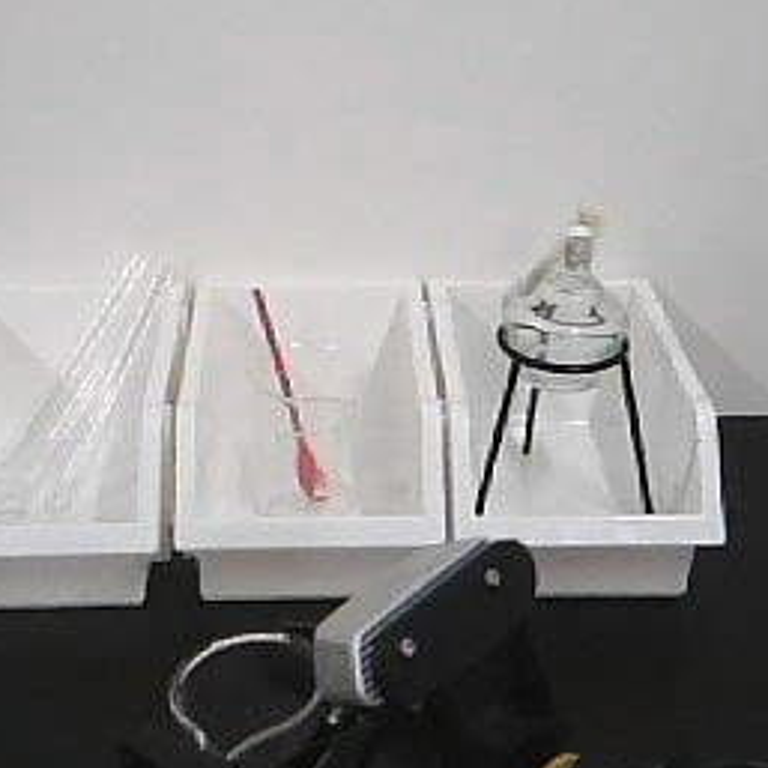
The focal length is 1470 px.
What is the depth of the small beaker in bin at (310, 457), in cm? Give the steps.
Endpoints: (258, 457), (363, 457)
Physical size ≈ 7.0 cm
Apparent size = 363 − 258 = 105 px
Distance from the camera = focal length × physical size ÷ apparent size = 1470 × 7.0 ÷ 105 = 98.0 cm
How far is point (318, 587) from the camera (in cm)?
86.1
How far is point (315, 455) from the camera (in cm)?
96.6
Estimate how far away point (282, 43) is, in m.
0.947
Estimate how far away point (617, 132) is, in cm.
97.5
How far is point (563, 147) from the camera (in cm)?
98.1
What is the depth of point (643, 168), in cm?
98.8
